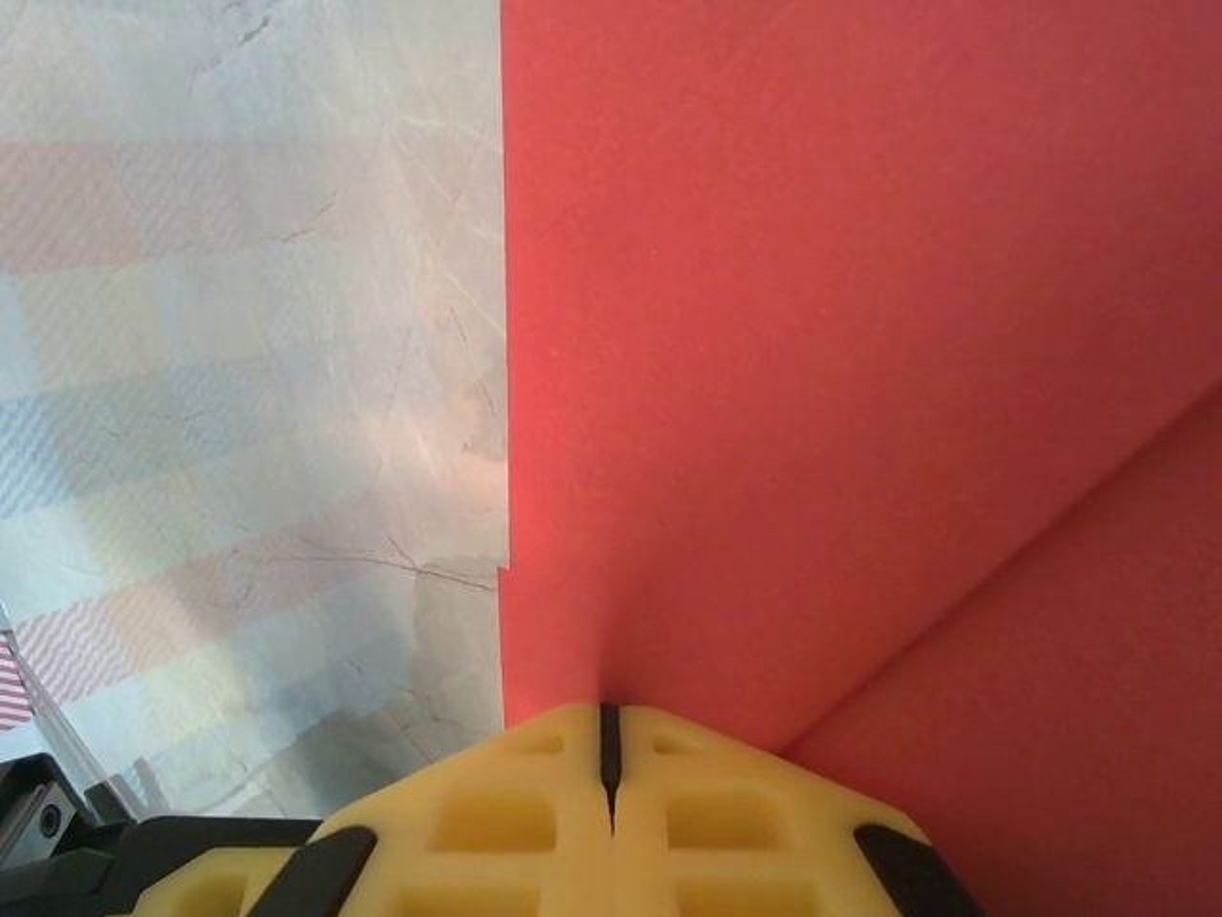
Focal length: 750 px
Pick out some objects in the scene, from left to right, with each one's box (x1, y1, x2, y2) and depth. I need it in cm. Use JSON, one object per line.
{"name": "red paper sheet", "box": [502, 0, 1222, 749], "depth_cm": 6.0}
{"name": "red paper sheet", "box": [790, 392, 1222, 915], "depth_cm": 5.7}

